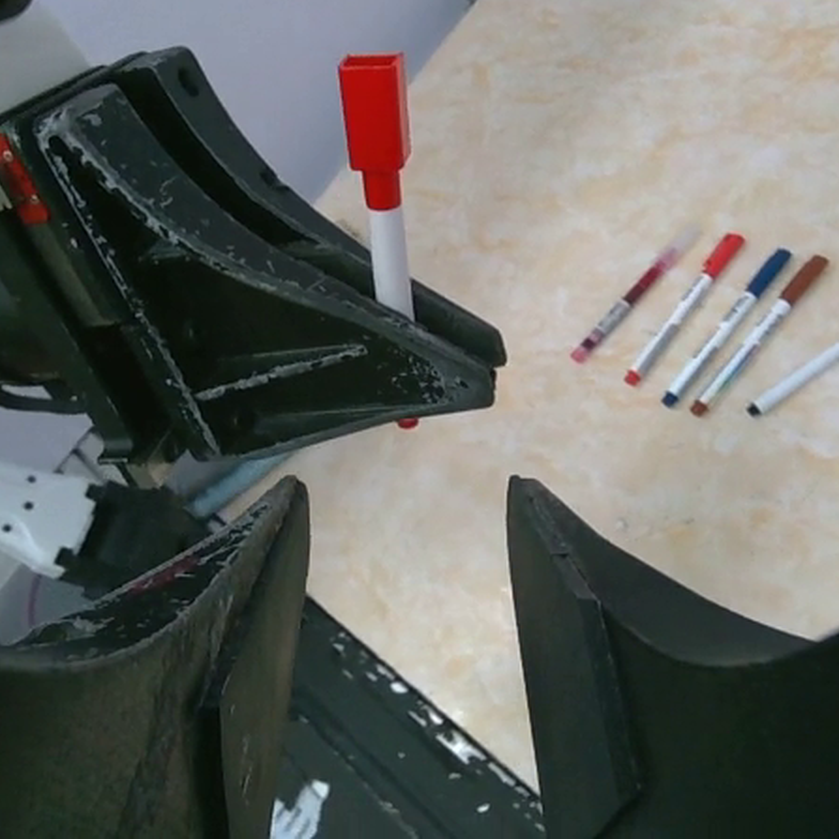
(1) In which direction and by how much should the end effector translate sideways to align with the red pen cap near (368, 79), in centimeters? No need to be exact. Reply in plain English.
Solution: Roughly 1 centimetre left for the red pen cap near (368, 79).
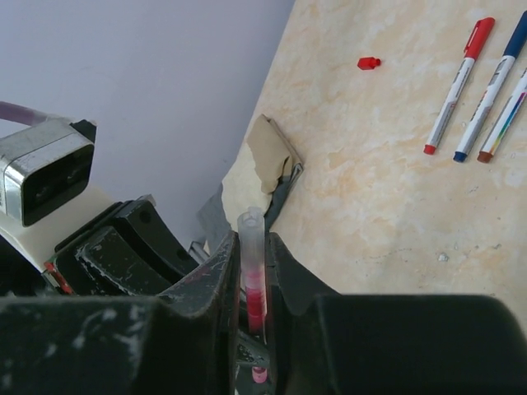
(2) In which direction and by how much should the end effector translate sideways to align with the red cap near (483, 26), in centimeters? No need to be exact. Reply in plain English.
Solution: Roughly 22 centimetres right for the red cap near (483, 26).
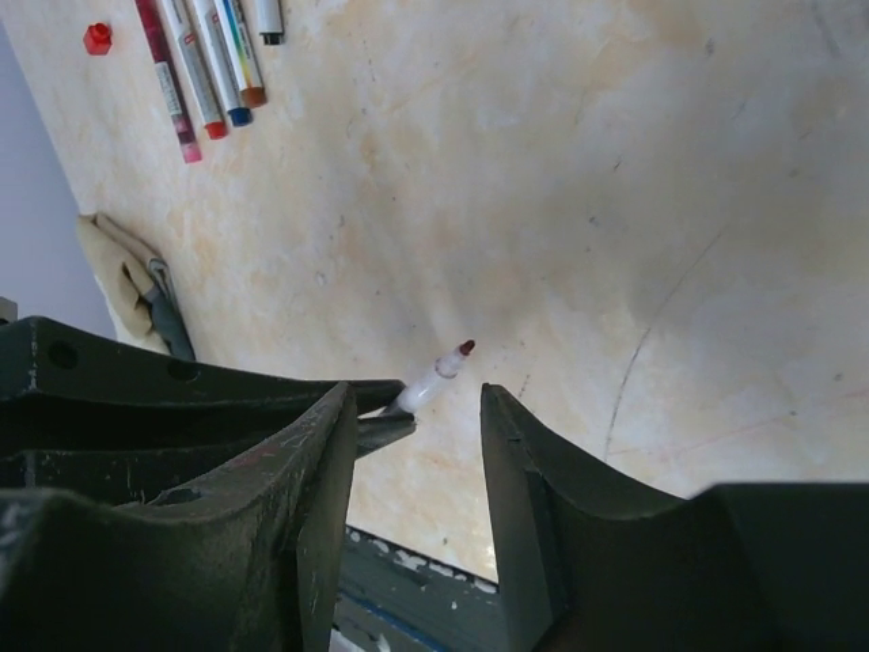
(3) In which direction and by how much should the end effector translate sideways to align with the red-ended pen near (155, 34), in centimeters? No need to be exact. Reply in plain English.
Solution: Roughly 16 centimetres left for the red-ended pen near (155, 34).
